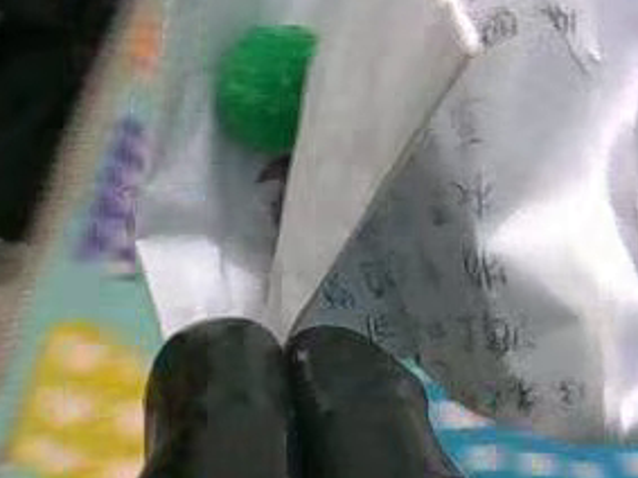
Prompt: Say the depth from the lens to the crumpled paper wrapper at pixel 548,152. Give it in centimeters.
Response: About 11.2 centimeters from the camera.

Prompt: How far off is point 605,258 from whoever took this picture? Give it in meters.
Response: Looks like 0.107 meters.

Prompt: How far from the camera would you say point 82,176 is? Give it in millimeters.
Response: Roughly 509 millimeters from the viewpoint.

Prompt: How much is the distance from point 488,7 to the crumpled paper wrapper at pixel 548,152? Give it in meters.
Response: The distance is about 0.019 meters.

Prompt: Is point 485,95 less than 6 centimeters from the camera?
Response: no

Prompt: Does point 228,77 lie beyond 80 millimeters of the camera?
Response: yes

